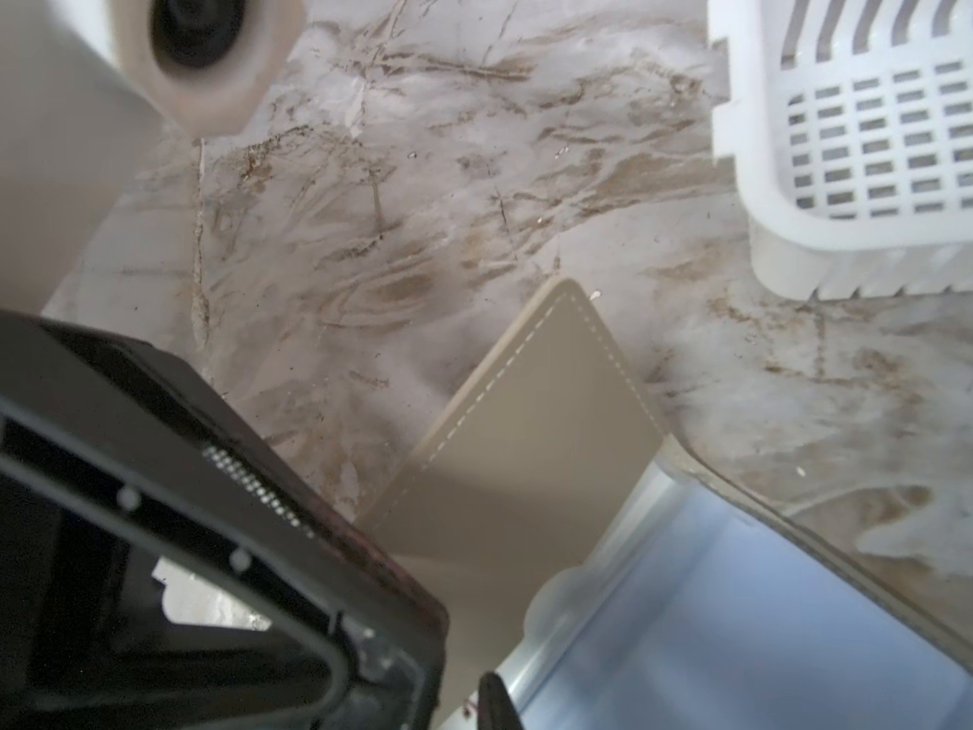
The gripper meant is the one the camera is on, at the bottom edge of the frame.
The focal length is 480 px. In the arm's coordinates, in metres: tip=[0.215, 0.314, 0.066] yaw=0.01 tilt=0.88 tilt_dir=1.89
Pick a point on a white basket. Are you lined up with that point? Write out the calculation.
White basket: pixel (932, 133)
Going straight down, the gripper lands at: (449, 703)
Offset right in the picture ≈ 0.130 m
Offset up in the picture ≈ 0.136 m
Picture right, in the arm's axes = (cos(yaw), sin(yaw)) = (cos(0.01), sin(0.01)) = (1.000, 0.010)
Picture up, in the arm's axes = (-sin(yaw), cos(yaw)) = (-0.010, 1.000)
Move = offset right × picture right + offset up × picture up = 0.130 × (1.000, 0.010) + 0.136 × (-0.010, 1.000) = (0.129, 0.137) m
New position = tip + move = (0.215, 0.314) + (0.129, 0.137) = (0.344, 0.451) m
Distance to move = √(0.129² + 0.137²) = 0.188 m
Lined up (within 0.02 m)? 0.188 ≥ 0.02, so no
